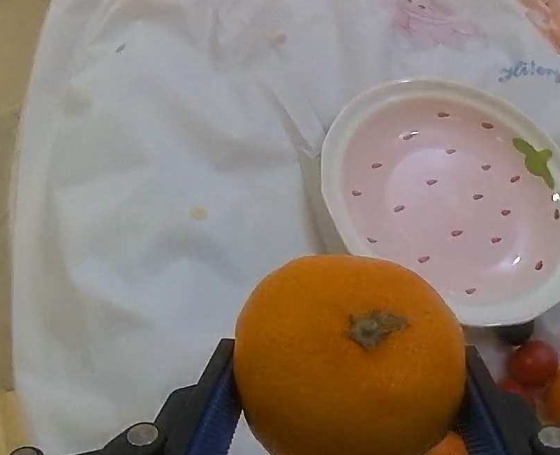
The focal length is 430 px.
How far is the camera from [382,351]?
83 millimetres

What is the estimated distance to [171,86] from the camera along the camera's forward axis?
1.019ft

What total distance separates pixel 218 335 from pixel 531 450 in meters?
0.186

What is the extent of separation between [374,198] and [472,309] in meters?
0.101

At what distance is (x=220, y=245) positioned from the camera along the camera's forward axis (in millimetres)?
259

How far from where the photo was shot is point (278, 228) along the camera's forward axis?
0.268m

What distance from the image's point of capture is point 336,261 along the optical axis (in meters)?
0.103

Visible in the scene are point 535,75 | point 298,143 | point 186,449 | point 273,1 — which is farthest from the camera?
point 273,1

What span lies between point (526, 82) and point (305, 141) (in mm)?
214

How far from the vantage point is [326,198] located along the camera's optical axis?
26.1 centimetres

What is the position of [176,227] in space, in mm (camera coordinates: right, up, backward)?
(-64, 0, -261)

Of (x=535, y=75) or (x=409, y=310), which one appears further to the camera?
(x=535, y=75)

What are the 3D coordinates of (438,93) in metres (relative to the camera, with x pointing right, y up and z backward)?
(0.122, 0.108, -0.313)

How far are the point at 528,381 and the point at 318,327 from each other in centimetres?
20.0

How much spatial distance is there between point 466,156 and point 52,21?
39.0 cm

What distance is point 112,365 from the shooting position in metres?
0.224

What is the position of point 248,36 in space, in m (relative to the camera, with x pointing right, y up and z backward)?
(-0.031, 0.163, -0.345)

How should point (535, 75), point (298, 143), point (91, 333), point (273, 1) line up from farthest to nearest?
point (273, 1), point (535, 75), point (298, 143), point (91, 333)

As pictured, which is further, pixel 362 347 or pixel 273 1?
pixel 273 1

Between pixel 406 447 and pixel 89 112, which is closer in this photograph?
pixel 406 447

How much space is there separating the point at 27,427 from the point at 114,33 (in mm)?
317

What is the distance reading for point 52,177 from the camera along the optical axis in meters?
0.295

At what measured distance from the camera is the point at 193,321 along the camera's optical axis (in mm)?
233
